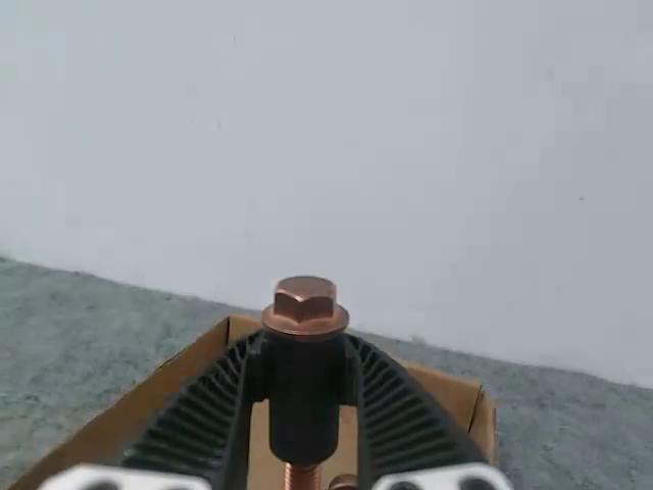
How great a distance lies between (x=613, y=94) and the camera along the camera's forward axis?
11.77 inches

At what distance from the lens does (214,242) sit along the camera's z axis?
1.255 feet

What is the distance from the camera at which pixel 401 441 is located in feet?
0.28

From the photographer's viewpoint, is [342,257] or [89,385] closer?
[89,385]

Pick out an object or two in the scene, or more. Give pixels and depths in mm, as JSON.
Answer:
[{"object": "pale wall", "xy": [408, 123], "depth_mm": 325}]

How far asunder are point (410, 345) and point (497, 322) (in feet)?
0.23

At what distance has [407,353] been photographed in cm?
36.2

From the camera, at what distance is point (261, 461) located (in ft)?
0.78

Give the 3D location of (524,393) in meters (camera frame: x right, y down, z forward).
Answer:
(0.133, 0.105, 0.327)

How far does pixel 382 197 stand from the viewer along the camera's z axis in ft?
1.13

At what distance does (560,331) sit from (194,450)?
0.34m

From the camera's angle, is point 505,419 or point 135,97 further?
point 135,97

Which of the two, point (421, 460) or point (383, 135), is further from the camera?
point (383, 135)

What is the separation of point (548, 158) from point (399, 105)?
10.9 cm

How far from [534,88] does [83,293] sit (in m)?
0.39

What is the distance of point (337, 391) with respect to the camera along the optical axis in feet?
0.40

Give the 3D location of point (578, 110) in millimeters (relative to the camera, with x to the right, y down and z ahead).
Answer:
(159, -89, 305)

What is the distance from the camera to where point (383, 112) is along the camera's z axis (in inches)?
12.83
